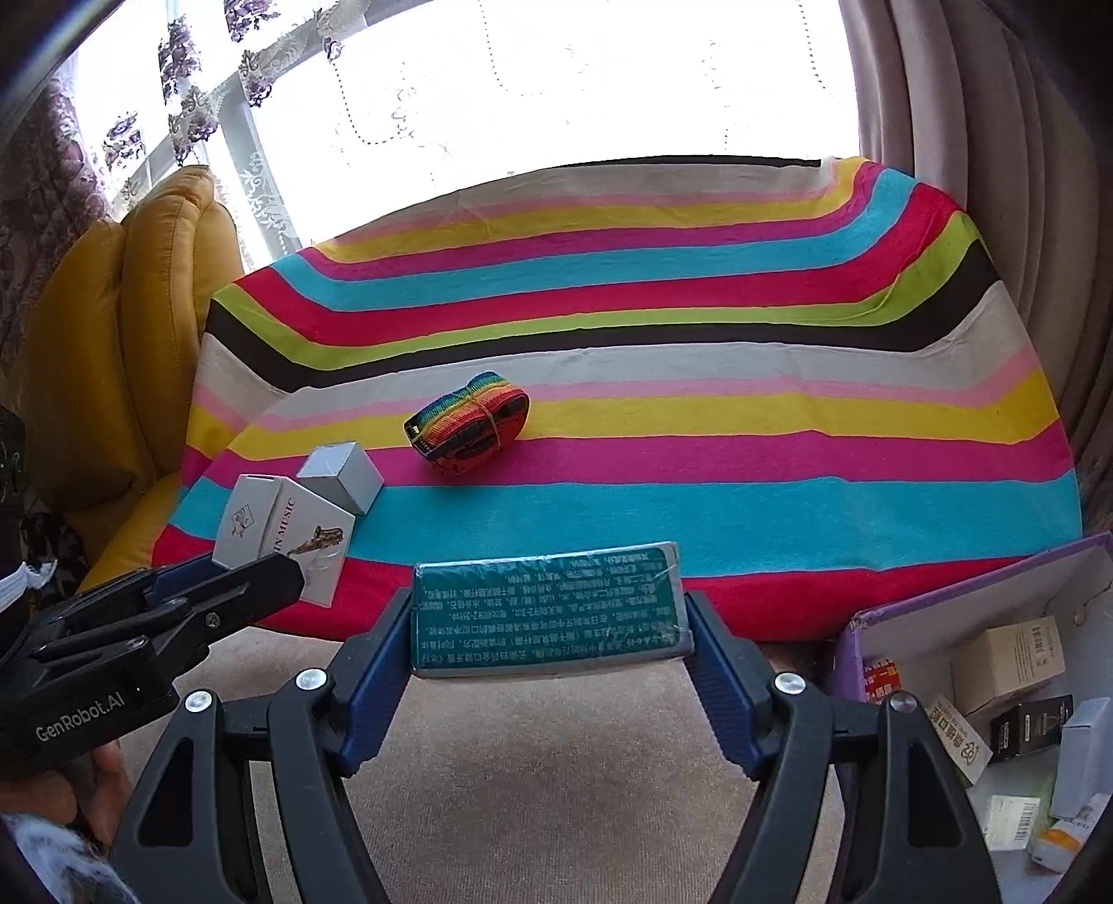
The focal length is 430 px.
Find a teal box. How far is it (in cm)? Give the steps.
Location: (600, 607)
Edges: (543, 556), (554, 673)
Size in pixels = √((554 - 543)² + (673 - 556)²) = 118 px
True size ≈ 2.7 cm
Distance from the camera = focal length · true size / size in pixels = 430 · 2.7 / 118 = 9.8 cm
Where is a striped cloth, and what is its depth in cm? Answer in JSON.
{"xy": [782, 371], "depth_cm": 29.0}
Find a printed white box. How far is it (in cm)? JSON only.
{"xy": [268, 516], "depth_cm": 12.4}
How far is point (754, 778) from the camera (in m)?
0.058
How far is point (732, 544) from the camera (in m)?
0.199
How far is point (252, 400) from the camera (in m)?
0.420
